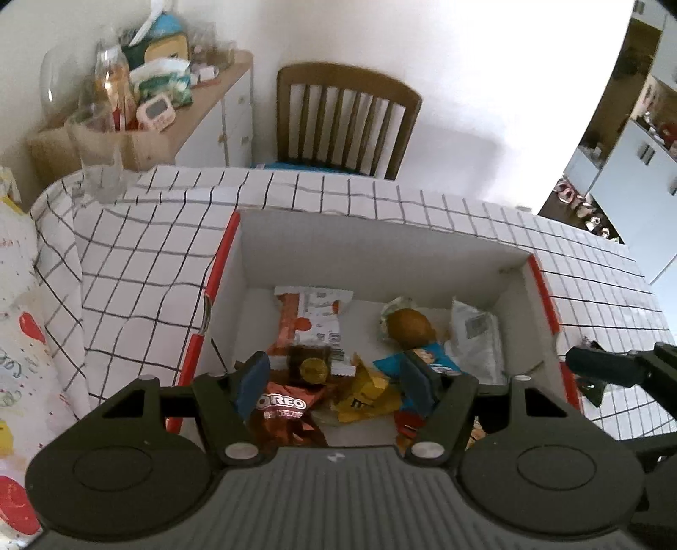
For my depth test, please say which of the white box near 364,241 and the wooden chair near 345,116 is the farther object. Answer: the wooden chair
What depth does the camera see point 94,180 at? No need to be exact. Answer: 36 cm
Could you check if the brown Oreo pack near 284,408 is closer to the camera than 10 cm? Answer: no
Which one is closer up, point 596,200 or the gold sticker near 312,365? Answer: the gold sticker near 312,365
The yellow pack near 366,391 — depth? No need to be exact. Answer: 23 cm
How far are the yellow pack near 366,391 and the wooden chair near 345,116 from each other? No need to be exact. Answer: 92 cm
